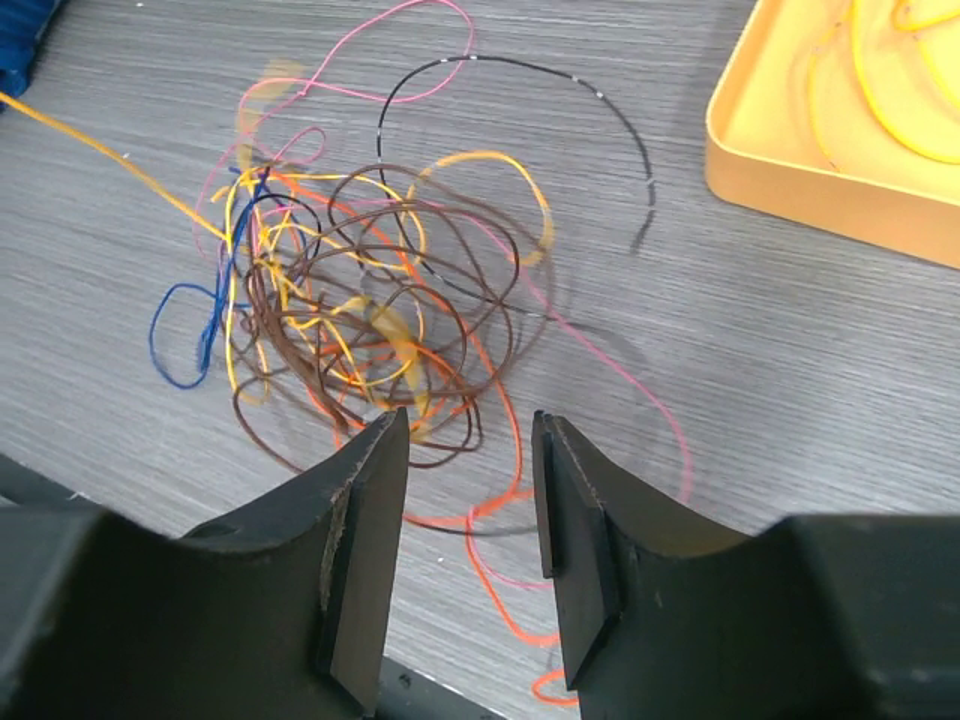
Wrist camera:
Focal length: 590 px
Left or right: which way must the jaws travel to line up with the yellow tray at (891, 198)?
right
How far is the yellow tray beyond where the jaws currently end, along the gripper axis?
approximately 3.3 inches
